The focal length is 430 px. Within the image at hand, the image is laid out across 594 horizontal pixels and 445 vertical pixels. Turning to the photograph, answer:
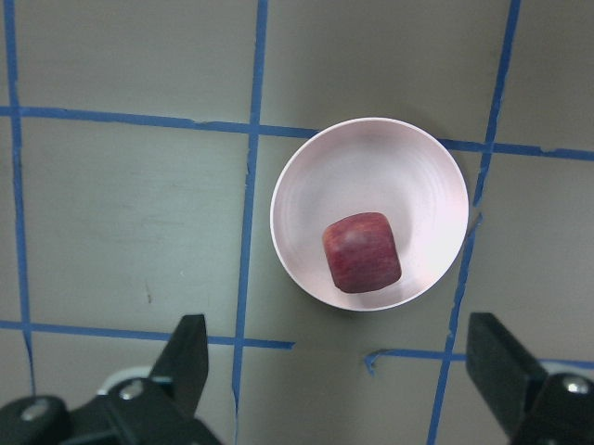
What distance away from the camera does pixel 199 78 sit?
0.426m

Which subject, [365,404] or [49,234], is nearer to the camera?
[49,234]

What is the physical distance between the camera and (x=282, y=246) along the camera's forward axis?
442mm

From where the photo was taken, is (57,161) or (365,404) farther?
(365,404)

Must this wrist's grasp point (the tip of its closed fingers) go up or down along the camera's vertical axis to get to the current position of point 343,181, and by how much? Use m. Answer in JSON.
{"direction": "up", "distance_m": 0.079}

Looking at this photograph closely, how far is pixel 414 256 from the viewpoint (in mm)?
465

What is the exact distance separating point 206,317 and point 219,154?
18.3 centimetres

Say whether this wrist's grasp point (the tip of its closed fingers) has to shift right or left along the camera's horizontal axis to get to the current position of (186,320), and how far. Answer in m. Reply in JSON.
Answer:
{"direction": "left", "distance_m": 0.050}

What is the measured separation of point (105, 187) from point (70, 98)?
93 millimetres

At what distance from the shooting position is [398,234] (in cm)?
46.1

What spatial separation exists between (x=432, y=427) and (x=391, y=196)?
0.293 meters

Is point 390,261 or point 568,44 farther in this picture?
point 568,44

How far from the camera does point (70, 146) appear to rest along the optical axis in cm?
43.9

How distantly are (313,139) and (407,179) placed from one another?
0.109 metres

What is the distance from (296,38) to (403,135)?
139 mm

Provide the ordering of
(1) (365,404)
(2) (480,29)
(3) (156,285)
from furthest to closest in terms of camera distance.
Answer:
(1) (365,404) > (3) (156,285) > (2) (480,29)

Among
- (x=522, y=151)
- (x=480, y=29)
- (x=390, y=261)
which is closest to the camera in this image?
(x=390, y=261)

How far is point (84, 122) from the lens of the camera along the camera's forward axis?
17.09 inches

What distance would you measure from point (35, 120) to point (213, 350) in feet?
1.004

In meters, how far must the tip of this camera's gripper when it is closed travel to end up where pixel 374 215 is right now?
0.259

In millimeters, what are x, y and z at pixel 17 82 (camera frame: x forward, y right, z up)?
(424, -282, 136)

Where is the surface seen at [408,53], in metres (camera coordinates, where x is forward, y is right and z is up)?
(0.423, 0.102, 0.164)

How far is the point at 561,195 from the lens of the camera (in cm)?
45.7

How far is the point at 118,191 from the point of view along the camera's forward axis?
0.451 meters

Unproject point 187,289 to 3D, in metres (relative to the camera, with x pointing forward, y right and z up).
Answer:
(0.477, -0.129, -0.076)

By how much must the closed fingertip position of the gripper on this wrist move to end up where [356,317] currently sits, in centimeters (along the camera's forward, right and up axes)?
(32.9, 4.7, -7.0)

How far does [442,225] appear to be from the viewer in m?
0.451
